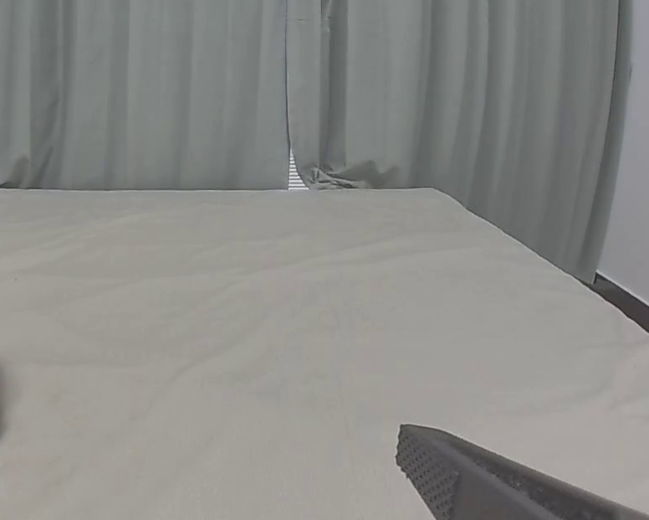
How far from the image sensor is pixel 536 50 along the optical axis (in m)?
1.42

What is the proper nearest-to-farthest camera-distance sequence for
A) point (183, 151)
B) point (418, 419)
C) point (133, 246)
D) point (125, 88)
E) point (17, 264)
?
point (418, 419) < point (17, 264) < point (133, 246) < point (125, 88) < point (183, 151)

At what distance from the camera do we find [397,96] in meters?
1.41

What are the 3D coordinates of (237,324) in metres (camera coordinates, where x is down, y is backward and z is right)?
(0.100, -0.660, -0.130)

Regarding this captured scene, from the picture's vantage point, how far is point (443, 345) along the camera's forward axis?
66.9 cm

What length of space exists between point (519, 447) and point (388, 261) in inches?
20.46

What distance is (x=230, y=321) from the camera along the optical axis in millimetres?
666

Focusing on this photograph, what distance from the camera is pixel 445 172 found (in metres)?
1.58

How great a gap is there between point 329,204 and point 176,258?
0.57m

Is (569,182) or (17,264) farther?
(569,182)

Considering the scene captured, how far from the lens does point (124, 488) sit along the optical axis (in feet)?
1.19

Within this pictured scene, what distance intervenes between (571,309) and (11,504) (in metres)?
0.92

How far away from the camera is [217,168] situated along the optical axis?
1.42 m

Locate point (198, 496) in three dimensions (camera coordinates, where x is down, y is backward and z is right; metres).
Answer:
(0.225, -0.373, -0.106)

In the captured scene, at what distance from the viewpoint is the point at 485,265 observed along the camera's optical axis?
984 mm

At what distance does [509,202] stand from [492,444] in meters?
1.31

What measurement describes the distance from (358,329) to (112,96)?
3.642 feet

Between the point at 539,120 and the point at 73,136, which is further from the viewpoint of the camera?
the point at 539,120

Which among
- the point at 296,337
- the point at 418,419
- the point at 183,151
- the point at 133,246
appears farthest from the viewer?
the point at 183,151

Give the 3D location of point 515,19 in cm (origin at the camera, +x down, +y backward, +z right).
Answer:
(-78.0, -135.6, 69.4)

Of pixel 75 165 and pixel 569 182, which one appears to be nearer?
pixel 75 165

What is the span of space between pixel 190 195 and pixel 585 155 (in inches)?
58.25

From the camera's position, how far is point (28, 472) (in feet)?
1.14
